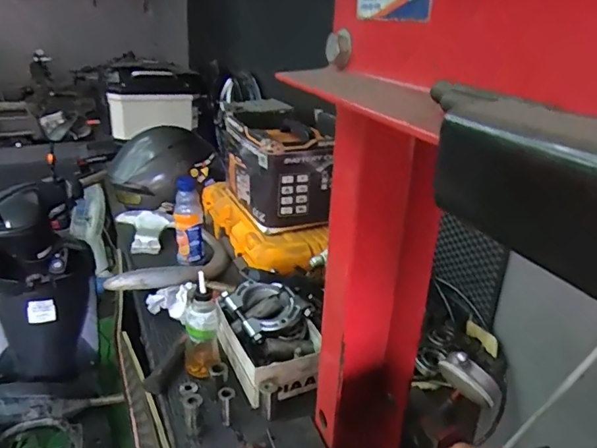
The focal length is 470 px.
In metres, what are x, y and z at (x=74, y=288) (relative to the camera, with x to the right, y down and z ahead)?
(-0.786, 0.225, 1.643)

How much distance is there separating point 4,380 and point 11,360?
0.090m

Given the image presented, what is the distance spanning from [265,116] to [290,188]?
0.300 meters

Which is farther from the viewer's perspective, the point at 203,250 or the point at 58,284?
the point at 58,284

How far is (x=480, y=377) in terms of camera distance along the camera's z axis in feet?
1.264

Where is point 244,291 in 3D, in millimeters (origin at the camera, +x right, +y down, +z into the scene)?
(-101, 125, 869)

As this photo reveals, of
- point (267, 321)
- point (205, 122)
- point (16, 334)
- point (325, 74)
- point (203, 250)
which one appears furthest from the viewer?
point (205, 122)

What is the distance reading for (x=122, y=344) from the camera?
0.963 metres

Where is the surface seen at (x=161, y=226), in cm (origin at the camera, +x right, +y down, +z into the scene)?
(-36.1, 0.6, 123.8)

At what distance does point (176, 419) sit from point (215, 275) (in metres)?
0.393

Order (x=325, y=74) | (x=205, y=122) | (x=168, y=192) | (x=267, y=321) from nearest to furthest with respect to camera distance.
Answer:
(x=325, y=74) < (x=267, y=321) < (x=168, y=192) < (x=205, y=122)

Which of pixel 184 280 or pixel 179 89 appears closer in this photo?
pixel 184 280

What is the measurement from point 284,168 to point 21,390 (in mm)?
1278

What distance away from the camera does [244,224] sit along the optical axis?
3.527 ft

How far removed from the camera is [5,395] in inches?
61.69

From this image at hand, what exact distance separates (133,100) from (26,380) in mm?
1063

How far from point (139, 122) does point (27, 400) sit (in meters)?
1.058

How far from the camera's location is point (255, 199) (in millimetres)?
1091

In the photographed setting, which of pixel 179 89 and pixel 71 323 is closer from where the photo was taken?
pixel 71 323

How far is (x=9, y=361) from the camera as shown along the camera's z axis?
5.284ft

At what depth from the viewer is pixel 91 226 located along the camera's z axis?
8.399 feet

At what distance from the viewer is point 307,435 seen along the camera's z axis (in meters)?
0.515

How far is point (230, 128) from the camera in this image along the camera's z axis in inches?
43.58
